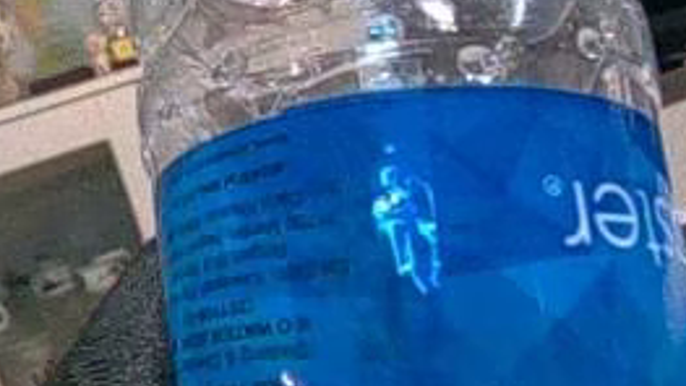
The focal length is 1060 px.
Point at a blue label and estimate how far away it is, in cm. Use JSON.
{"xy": [429, 285], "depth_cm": 6.8}
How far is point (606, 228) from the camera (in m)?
0.073
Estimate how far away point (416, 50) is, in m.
0.075
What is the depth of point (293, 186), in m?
0.072
